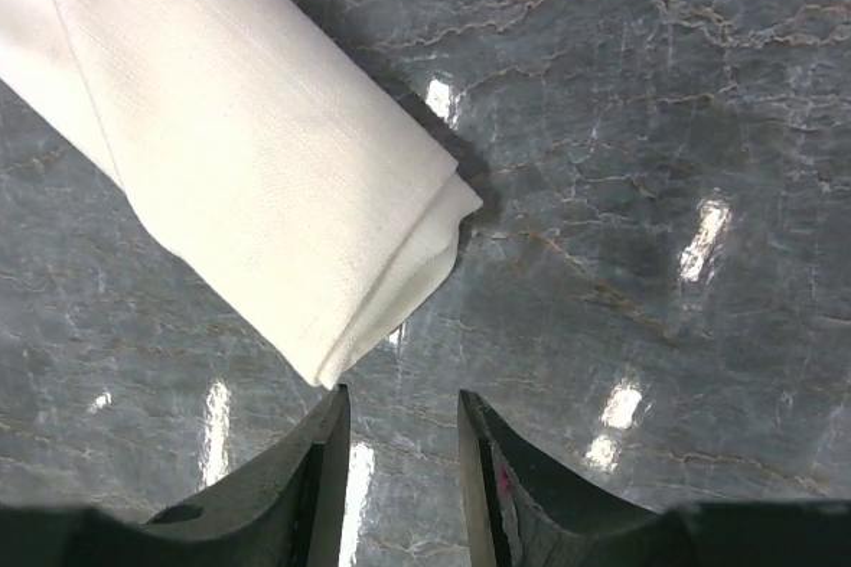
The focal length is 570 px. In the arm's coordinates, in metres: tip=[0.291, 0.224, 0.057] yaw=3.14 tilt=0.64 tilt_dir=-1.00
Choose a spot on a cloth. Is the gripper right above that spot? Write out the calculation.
Cloth: pixel (258, 155)
Spot straight below the gripper: (456, 346)
Error right in the picture ≈ -0.048 m
Error up in the picture ≈ 0.063 m
Picture right, in the arm's axes = (cos(yaw), sin(yaw)) = (cos(3.14), sin(3.14)) = (-1.000, 0.002)
Picture up, in the arm's axes = (-sin(yaw), cos(yaw)) = (-0.002, -1.000)
Move = error right × picture right + error up × picture up = -0.048 × (-1.000, 0.002) + 0.063 × (-0.002, -1.000) = (0.048, -0.063) m
Goal = tip + move = (0.291, 0.224) + (0.048, -0.063) = (0.339, 0.161) m
Distance to move = √(0.048² + (-0.063)²) = 0.079 m
Lined up (within 0.02 m)? 0.079 ≥ 0.02, so no
